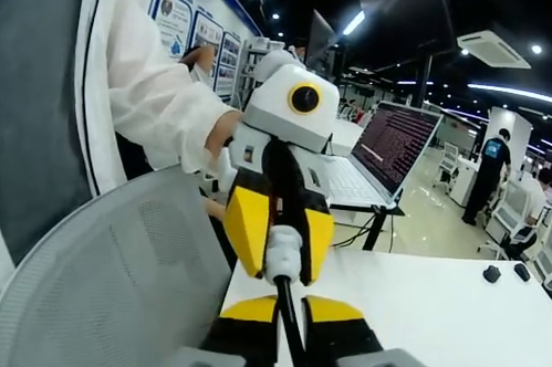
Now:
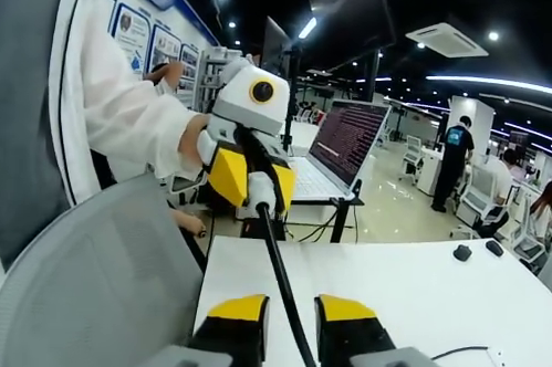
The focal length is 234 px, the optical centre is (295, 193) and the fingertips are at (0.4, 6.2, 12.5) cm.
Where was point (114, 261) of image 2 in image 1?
[135, 254]
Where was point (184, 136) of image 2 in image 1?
[211, 134]
